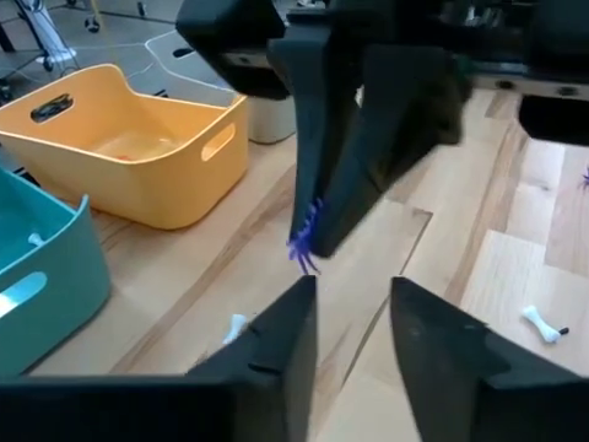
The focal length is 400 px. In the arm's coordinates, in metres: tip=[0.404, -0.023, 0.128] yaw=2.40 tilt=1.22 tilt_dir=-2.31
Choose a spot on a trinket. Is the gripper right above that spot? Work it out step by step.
Trinket: at (306, 241)
Going straight down, the gripper lands: below the picture
Gap right in the picture ≈ -0.015 m
Gap up in the picture ≈ 0.038 m
Picture right, in the arm's axes = (cos(yaw), sin(yaw)) = (cos(2.40), sin(2.40)) = (-0.737, 0.675)
Picture up, in the arm's axes = (-sin(yaw), cos(yaw)) = (-0.675, -0.737)
Move = gap right × picture right + gap up × picture up = -0.015 × (-0.737, 0.675) + 0.038 × (-0.675, -0.737) = (-0.015, -0.038) m
Goal = tip + move = (0.404, -0.023) + (-0.015, -0.038) = (0.389, -0.061) m
Length of the move = √((-0.015)² + (-0.038)²) = 0.041 m
Lined up (within 0.02 m)? 0.041 ≥ 0.02, so no
